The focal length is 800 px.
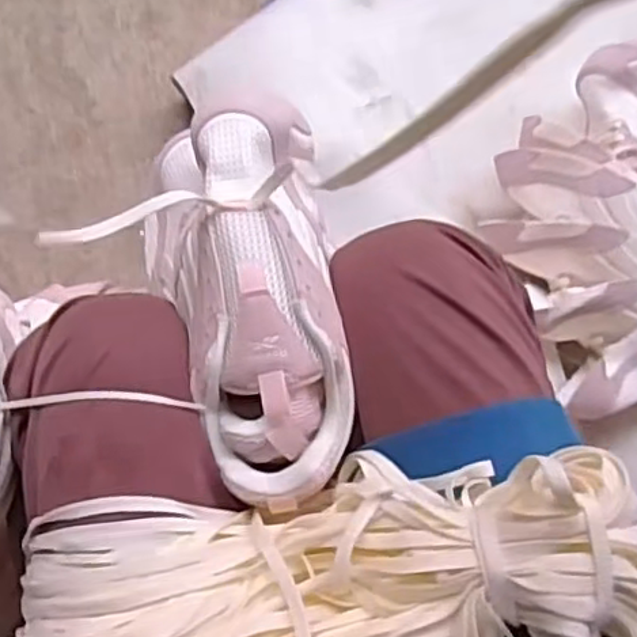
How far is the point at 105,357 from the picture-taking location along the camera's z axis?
45.2cm

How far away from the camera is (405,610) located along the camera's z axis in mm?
401

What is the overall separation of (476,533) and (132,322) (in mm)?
226

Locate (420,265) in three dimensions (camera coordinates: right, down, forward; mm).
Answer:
(59, -32, 491)

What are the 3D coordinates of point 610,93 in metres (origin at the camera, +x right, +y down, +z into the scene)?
(0.296, -0.233, 0.867)

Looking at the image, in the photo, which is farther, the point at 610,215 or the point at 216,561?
the point at 610,215

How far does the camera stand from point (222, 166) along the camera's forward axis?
0.477 meters

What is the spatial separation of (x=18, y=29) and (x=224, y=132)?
29.07 inches

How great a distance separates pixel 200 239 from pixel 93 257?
0.507m

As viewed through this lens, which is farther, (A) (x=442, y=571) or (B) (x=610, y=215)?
(B) (x=610, y=215)

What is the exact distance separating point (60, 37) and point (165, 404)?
0.784 meters

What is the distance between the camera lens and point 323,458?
0.459 meters

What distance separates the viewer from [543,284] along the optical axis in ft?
2.870

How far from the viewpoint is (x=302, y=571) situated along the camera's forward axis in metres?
0.437

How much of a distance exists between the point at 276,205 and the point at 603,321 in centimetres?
46.1

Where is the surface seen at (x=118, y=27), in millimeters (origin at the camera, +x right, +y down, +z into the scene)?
(-274, -394, 1060)

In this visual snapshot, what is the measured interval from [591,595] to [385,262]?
0.700ft

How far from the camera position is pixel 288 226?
0.471 meters

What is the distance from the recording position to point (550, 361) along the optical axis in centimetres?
85.6

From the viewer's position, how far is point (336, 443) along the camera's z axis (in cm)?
47.0
